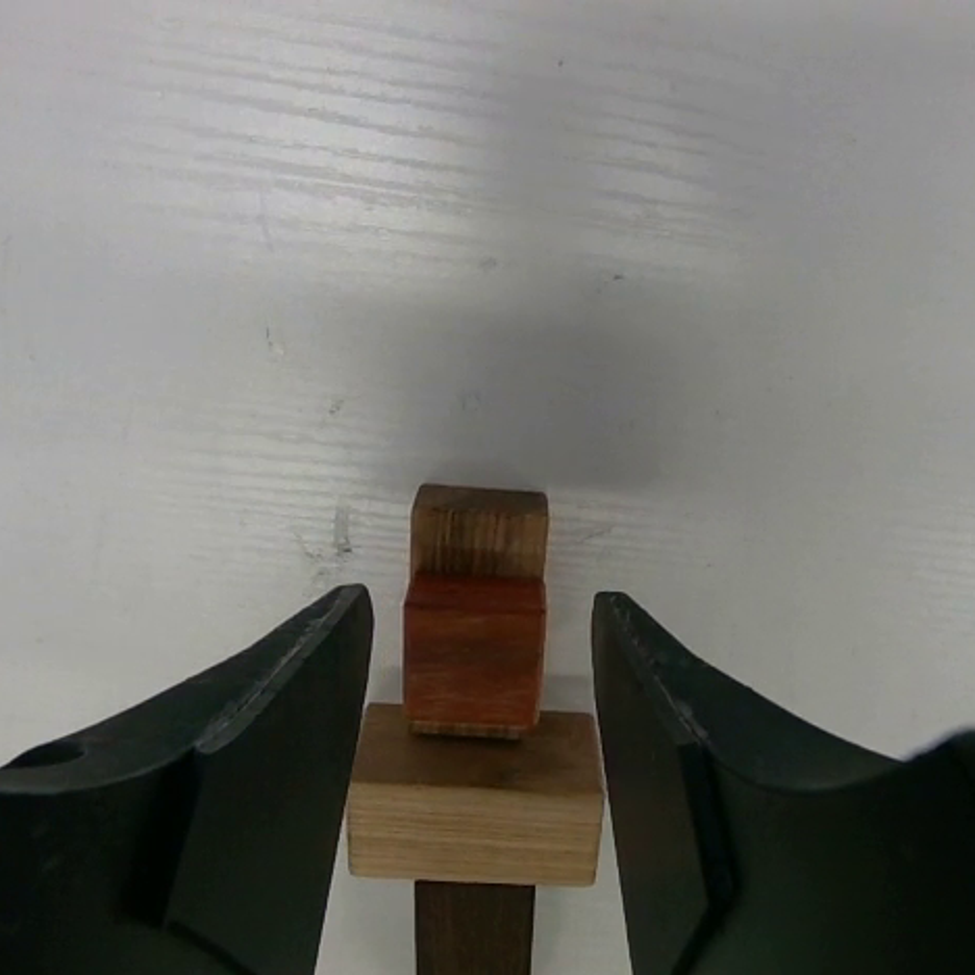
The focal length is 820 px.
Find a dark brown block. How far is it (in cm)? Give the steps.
Location: (473, 944)
Edges: (415, 940), (532, 940)
Span in the image = 532 - 415 = 117 px
Real span: about 2.9 cm
Distance = focal length * real span / span in the image = 820 * 2.9 / 117 = 20.3 cm
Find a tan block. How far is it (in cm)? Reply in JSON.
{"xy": [480, 801], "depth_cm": 18.5}
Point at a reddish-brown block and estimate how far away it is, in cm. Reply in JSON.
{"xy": [473, 653], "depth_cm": 17.1}
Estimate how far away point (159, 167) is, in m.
0.163
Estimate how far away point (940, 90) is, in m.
0.156
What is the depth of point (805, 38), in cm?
15.3
